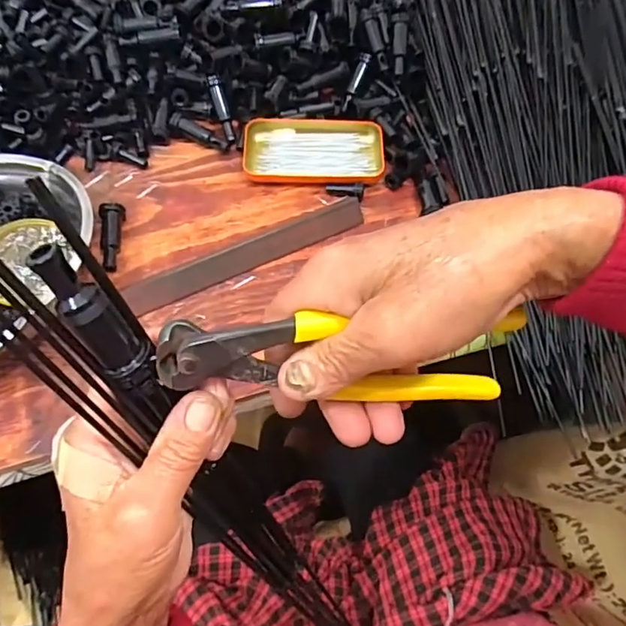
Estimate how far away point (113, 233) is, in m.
0.492
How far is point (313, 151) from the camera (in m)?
0.543
